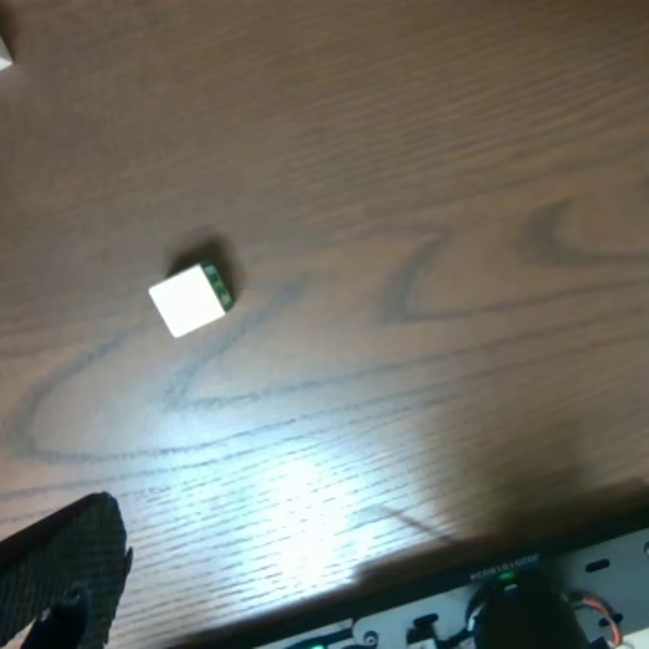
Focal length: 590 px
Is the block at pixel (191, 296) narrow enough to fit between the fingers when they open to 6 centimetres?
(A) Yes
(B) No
A
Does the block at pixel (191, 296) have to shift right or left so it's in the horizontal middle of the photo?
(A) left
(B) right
B
